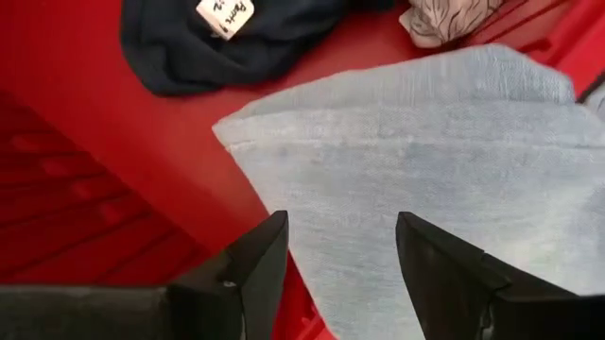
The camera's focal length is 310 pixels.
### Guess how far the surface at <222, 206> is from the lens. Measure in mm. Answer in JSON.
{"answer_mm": 324}

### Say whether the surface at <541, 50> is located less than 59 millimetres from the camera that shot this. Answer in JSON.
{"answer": false}

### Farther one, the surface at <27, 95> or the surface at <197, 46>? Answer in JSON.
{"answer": "surface at <27, 95>"}

